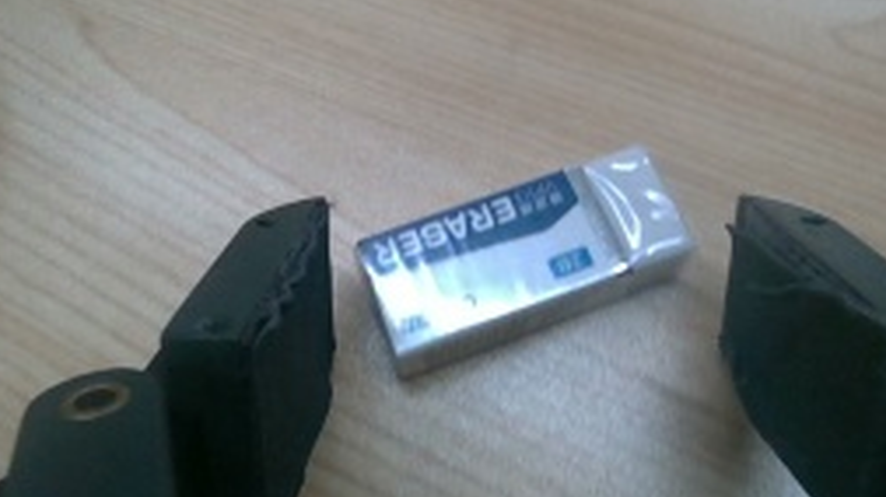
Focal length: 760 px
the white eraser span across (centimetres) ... 2
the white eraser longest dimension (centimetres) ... 4
